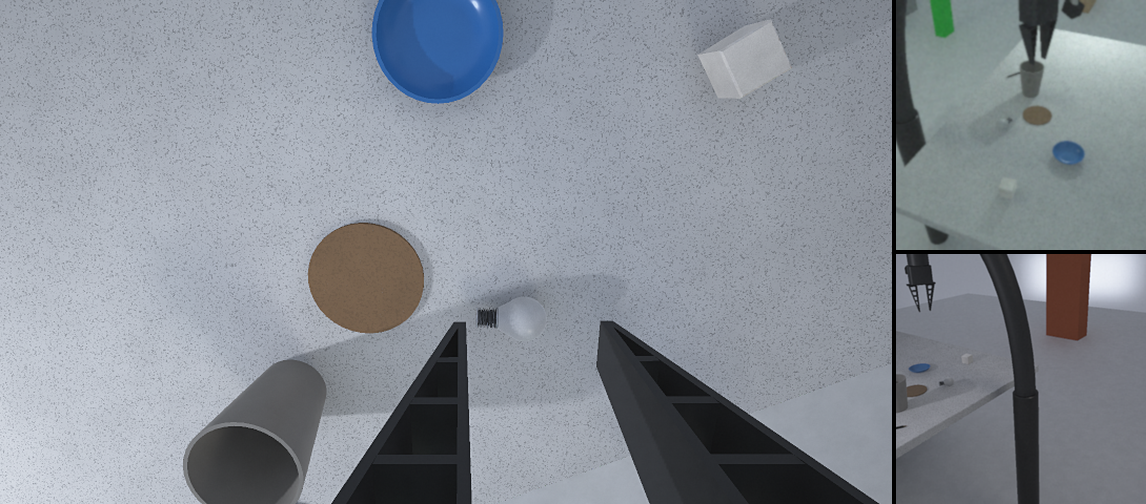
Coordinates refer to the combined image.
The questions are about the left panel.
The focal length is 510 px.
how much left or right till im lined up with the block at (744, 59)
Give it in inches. right: 6.4 in
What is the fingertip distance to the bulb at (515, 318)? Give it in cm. 25.6 cm
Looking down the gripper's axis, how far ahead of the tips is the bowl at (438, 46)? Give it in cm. 26.7 cm
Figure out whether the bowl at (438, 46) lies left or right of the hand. left
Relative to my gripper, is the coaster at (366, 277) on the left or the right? left
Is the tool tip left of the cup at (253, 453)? no
